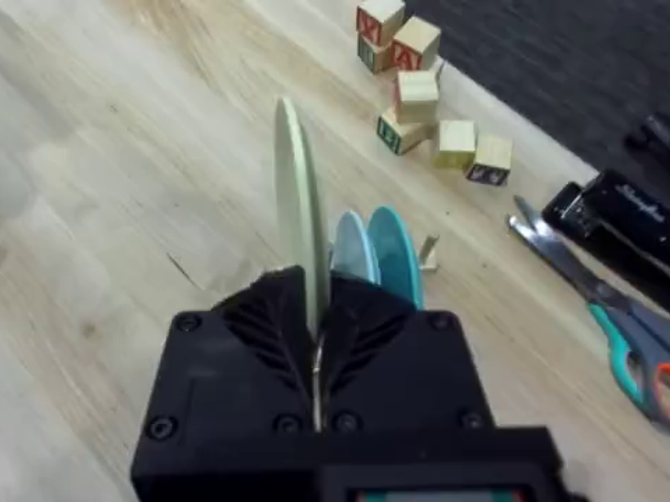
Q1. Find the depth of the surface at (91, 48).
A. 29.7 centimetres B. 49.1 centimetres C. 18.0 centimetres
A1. B.

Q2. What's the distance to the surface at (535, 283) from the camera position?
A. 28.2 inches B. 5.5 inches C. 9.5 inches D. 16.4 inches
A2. D.

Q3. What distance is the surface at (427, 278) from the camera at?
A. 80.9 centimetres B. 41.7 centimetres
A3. B.

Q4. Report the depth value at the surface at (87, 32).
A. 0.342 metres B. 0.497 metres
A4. B.

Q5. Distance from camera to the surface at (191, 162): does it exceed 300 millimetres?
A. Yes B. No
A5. A.

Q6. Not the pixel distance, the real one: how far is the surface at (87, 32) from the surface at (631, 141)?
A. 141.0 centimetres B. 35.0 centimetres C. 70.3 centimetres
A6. A.

